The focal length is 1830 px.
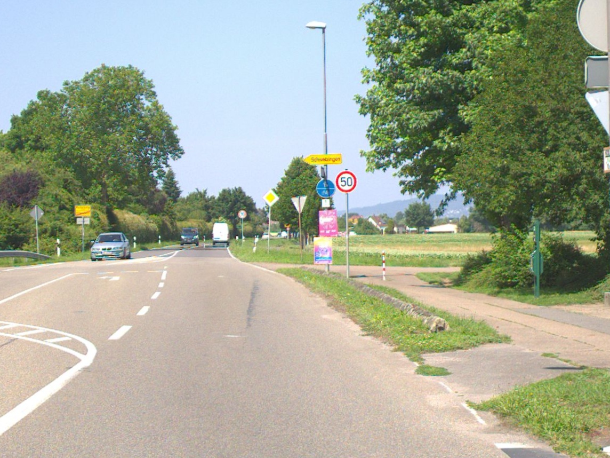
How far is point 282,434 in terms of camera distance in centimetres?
1384

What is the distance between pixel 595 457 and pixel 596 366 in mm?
7223

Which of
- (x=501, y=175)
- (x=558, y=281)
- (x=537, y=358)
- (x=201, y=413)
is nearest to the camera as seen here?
(x=201, y=413)

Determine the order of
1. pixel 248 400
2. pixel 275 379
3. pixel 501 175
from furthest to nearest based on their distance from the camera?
pixel 501 175 → pixel 275 379 → pixel 248 400

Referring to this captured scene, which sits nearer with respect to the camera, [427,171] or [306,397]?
[306,397]

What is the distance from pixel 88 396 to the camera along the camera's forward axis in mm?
16276

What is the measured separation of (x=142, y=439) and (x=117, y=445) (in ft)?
0.68

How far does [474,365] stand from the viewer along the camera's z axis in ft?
65.4

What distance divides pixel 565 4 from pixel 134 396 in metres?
31.1

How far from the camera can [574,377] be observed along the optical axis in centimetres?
1795

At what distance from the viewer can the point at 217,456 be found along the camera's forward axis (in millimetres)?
12334

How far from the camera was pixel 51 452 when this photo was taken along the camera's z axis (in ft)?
40.7

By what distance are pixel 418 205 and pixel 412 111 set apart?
15.0ft

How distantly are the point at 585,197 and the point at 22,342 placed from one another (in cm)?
2104

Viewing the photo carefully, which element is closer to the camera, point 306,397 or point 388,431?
point 388,431

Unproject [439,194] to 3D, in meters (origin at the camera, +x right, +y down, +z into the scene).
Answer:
(3.95, -1.01, 53.85)

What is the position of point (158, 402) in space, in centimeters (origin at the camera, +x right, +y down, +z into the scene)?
(-127, 149, 1579)

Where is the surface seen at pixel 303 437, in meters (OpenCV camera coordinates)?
(-0.01, 1.53, 13.51)

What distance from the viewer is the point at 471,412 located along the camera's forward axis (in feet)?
50.4

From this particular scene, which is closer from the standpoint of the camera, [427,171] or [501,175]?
[501,175]

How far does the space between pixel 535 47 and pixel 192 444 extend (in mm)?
35112

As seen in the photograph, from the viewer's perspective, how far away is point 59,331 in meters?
25.2

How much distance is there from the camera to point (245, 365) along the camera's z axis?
19864 mm
